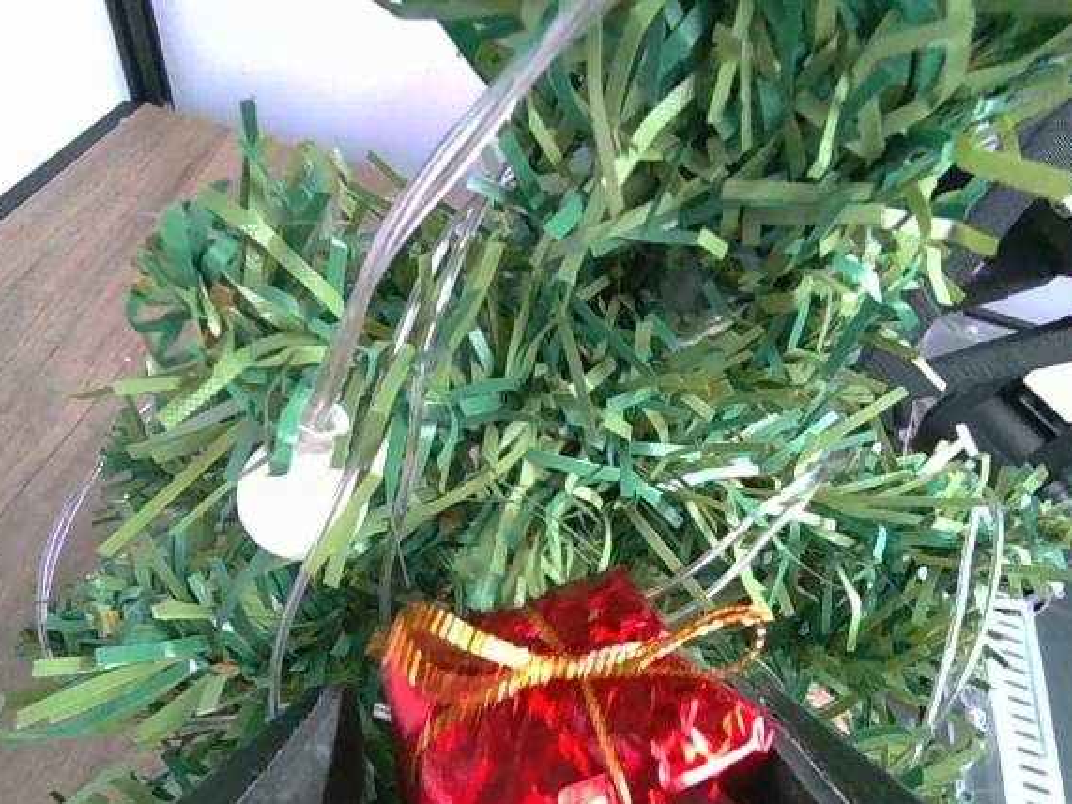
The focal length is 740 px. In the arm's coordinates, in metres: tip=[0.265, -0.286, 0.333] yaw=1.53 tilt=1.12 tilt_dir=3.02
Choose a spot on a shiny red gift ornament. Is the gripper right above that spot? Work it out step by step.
Shiny red gift ornament: pixel (579, 765)
Where the gripper would land: (539, 725)
Offset right in the picture ≈ 0.001 m
Offset up in the picture ≈ -0.010 m
Picture right, in the arm's axes = (cos(yaw), sin(yaw)) = (cos(1.53), sin(1.53)) = (0.041, 0.999)
Picture up, in the arm's axes = (-sin(yaw), cos(yaw)) = (-0.999, 0.041)
Move = offset right × picture right + offset up × picture up = 0.001 × (0.041, 0.999) + (-0.010) × (-0.999, 0.041) = (0.010, 0.001) m
Goal = tip + move = (0.265, -0.286) + (0.010, 0.001) = (0.275, -0.285) m
Distance to move = √(0.010² + 0.001²) = 0.010 m
Lined up (within 0.02 m)? 0.010 < 0.02, so yes
